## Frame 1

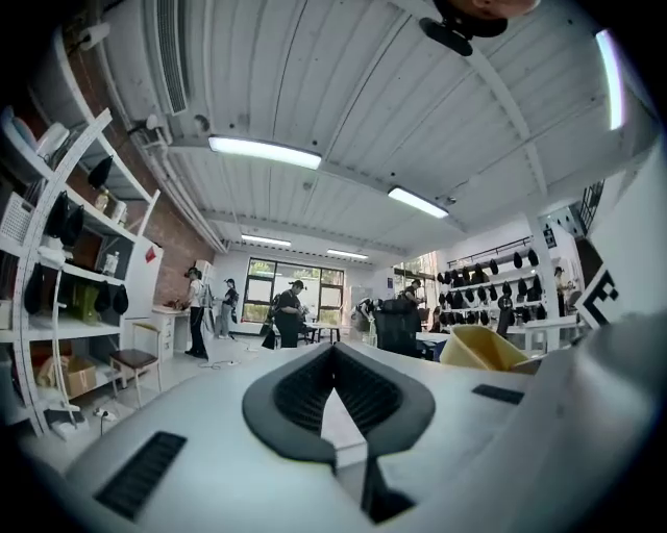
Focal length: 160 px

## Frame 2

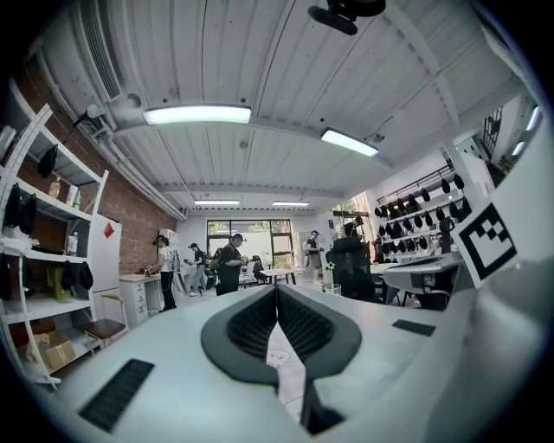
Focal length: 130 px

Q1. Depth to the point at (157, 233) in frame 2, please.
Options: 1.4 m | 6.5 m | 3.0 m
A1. 3.0 m

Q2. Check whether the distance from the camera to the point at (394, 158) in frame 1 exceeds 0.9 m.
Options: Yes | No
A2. Yes

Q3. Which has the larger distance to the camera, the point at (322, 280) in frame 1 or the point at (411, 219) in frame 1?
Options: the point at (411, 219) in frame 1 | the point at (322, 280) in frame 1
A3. the point at (322, 280) in frame 1

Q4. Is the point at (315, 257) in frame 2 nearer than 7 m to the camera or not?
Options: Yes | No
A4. Yes

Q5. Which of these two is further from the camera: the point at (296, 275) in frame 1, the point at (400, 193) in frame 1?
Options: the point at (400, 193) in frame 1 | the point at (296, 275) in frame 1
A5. the point at (296, 275) in frame 1

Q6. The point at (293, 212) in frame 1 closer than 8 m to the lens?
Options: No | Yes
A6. Yes

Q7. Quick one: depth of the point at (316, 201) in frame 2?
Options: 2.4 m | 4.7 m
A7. 4.7 m

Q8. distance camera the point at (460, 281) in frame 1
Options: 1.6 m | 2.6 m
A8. 2.6 m

